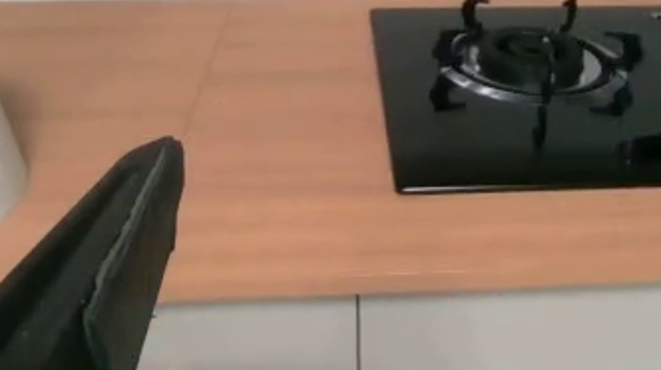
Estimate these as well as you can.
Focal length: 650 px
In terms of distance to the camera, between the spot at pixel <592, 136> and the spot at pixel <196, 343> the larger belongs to the spot at pixel <592, 136>.
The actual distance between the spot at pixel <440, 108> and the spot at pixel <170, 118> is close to 264 millimeters.
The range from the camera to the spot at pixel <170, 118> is 639 millimeters.
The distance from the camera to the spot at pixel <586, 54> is 673 millimeters.
